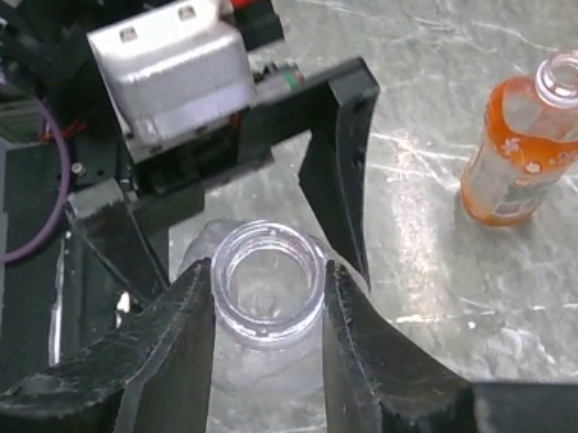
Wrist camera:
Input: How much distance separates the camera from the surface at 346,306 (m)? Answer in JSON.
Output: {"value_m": 0.110}
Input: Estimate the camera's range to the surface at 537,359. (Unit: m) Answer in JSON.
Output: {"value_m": 0.479}
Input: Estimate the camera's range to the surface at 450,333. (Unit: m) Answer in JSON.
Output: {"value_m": 0.493}
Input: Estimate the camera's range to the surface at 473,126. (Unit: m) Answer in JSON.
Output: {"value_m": 0.545}
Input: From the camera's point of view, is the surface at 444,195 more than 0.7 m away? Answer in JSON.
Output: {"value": false}
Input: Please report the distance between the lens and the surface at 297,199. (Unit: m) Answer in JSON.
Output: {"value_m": 0.543}
